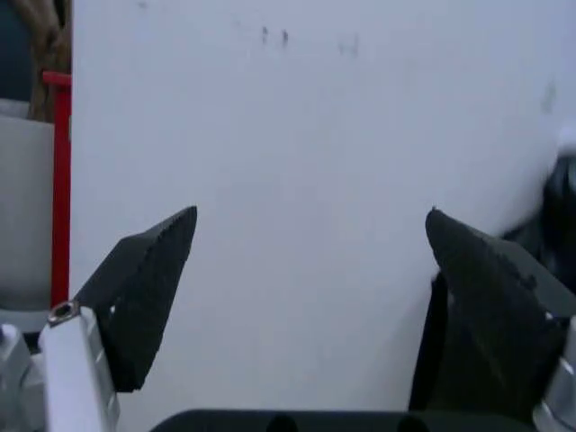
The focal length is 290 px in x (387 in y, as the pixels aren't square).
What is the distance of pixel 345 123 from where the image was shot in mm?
430

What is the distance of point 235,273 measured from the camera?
44.1 cm

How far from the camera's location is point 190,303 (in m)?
0.446

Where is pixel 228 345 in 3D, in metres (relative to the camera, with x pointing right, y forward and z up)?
(-0.089, 0.452, -0.147)

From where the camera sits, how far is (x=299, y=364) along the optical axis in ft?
1.495

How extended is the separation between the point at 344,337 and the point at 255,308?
0.145m

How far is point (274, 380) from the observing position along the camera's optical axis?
45.7cm

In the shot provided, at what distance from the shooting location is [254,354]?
45.3 centimetres

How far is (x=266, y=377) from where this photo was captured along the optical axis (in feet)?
1.498

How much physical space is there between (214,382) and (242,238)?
181 millimetres

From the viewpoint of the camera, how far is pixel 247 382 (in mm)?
459

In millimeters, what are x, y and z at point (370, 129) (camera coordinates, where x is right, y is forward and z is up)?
(126, 432, 100)

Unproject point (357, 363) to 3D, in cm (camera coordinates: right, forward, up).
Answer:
(11.4, 46.1, -17.2)

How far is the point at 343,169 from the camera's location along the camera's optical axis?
0.438 m

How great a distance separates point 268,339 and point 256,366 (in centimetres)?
3.8

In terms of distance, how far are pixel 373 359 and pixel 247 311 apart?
0.207 meters

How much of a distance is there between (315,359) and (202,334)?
178 mm

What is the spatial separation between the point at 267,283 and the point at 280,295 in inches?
0.96
